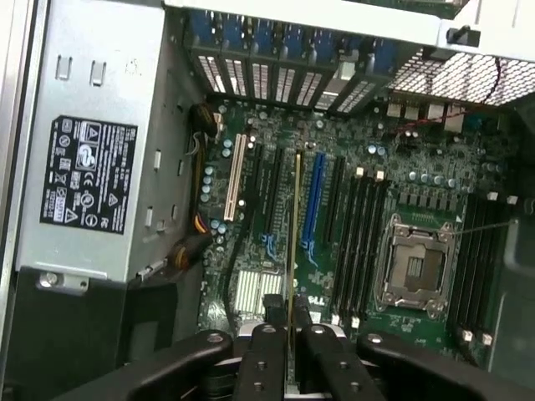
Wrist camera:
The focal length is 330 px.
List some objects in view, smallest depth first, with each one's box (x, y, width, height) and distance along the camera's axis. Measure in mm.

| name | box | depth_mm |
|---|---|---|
| blue expansion slot | [301, 153, 24, 97] | 329 |
| black memory slot | [264, 147, 20, 86] | 331 |
| black memory slot | [324, 156, 21, 88] | 332 |
| black memory slot | [344, 178, 31, 138] | 338 |
| black memory slot | [354, 181, 34, 138] | 339 |
| black memory slot | [339, 178, 29, 145] | 339 |
| green computer motherboard | [198, 99, 321, 258] | 339 |
| black memory slot | [331, 177, 28, 135] | 339 |
| black memory slot | [466, 201, 34, 130] | 340 |
| black memory slot | [476, 203, 36, 129] | 340 |
| black memory slot | [447, 194, 31, 137] | 340 |
| silver CPU socket | [375, 214, 80, 104] | 340 |
| black memory slot | [457, 200, 30, 127] | 341 |

